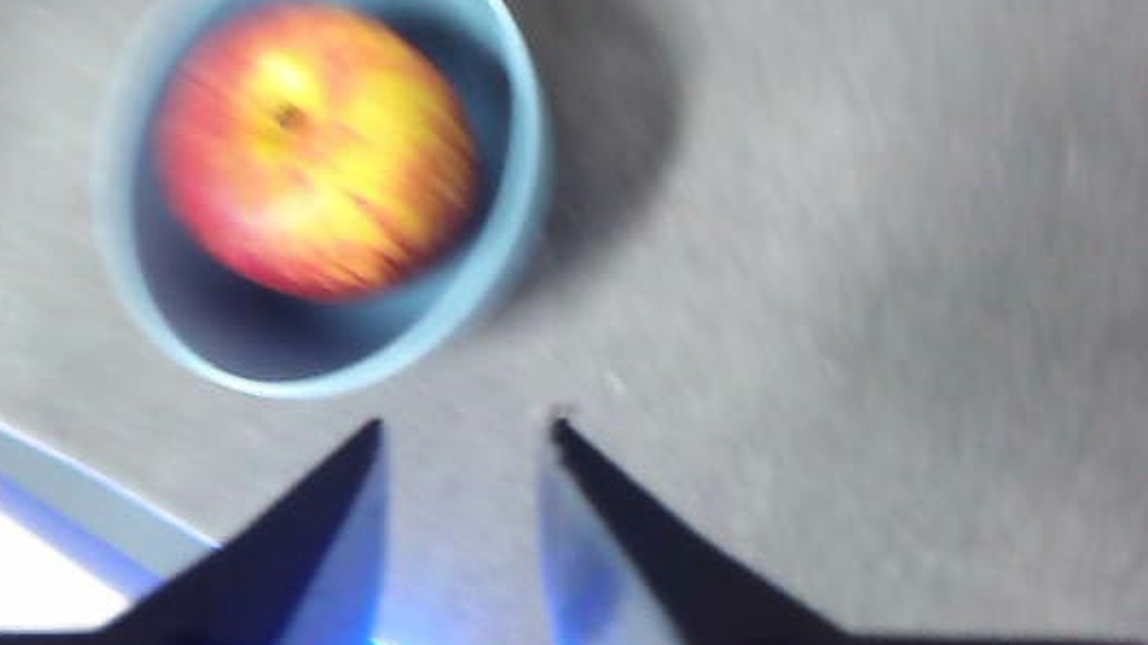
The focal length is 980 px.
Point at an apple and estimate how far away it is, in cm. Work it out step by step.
Location: (315, 148)
Endpoints: (212, 255), (416, 51)
Span in pixels = √((416 - 212)² + (255 - 51)²) = 288 px
Actual span ≈ 7.1 cm
Depth = focal length · actual span / span in pixels = 980 · 7.1 / 288 = 24.2 cm
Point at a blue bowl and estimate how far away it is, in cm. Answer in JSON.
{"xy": [259, 342], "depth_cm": 25.7}
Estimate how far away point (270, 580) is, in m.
0.086
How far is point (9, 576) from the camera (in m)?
0.334
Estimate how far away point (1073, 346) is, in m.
0.217
